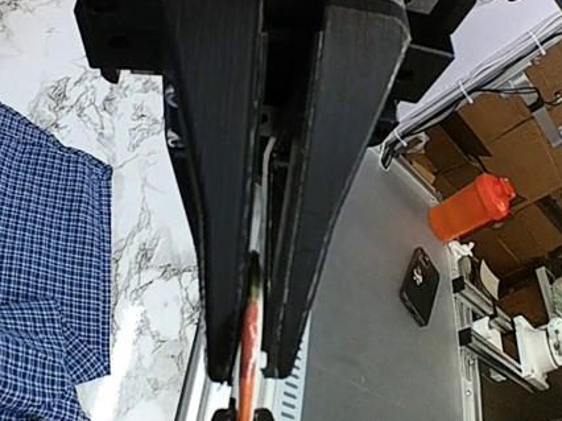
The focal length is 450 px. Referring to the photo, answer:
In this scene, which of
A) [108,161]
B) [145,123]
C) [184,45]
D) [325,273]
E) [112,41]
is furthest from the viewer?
[325,273]

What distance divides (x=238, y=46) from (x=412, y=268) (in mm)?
664

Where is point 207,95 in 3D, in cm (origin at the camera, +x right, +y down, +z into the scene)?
(-1.3, -2.1, 7.8)

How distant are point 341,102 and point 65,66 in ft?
1.35

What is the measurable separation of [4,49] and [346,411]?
51.8cm

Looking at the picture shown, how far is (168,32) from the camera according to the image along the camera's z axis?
3.03 inches

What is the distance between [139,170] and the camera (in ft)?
1.35

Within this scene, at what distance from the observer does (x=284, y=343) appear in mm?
85

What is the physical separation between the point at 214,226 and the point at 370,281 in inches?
21.56

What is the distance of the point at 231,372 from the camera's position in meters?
0.08

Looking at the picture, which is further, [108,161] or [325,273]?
[325,273]

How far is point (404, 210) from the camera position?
2.587ft

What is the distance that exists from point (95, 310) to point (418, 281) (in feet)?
1.71

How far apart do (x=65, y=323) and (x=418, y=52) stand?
0.29 m

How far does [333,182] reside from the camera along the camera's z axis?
0.08 m

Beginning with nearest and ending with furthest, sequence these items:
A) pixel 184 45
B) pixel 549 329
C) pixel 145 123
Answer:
pixel 184 45, pixel 145 123, pixel 549 329

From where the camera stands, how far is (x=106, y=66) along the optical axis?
0.11 metres

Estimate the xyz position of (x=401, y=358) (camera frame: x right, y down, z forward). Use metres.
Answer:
(0.168, 0.202, 0.577)

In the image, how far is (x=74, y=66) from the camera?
0.41m

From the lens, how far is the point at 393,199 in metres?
0.77

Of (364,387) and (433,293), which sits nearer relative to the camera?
(364,387)

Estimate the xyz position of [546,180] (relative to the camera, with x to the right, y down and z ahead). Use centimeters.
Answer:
(158.9, -16.5, 233.8)

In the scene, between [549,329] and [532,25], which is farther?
[549,329]
